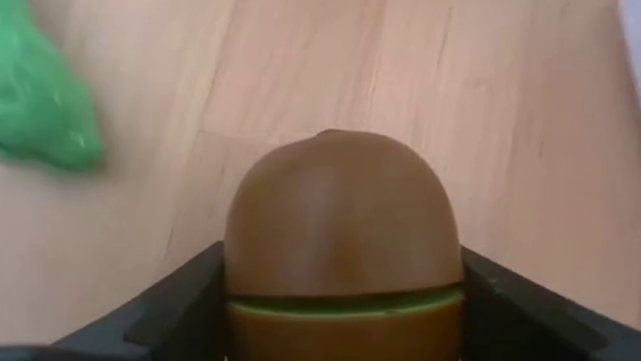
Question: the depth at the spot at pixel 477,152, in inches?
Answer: 5.4

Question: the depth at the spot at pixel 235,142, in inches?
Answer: 5.0

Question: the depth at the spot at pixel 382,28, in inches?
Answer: 5.5

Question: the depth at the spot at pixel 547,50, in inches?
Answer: 5.7

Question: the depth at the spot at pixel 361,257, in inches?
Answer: 3.0

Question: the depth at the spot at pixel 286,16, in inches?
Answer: 5.4

